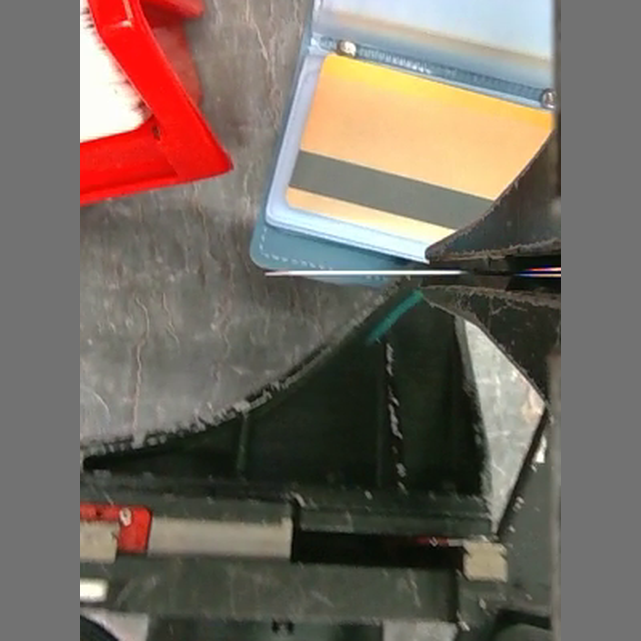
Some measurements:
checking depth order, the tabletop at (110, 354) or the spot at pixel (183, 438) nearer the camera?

the spot at pixel (183, 438)

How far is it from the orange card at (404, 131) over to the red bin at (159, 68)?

approx. 8.4 cm

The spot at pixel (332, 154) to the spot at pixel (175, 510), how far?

approx. 12.1 cm

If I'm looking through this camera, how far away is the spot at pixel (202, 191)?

approx. 23.0 cm

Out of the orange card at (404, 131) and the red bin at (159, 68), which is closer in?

the red bin

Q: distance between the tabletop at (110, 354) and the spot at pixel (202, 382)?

approx. 3.7 cm

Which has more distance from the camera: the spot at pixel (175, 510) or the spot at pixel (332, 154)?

the spot at pixel (332, 154)

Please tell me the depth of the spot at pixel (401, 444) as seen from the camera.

approx. 16.8 cm

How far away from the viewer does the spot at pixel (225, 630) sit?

approx. 13.8 cm

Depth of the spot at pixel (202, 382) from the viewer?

approx. 25.7 cm

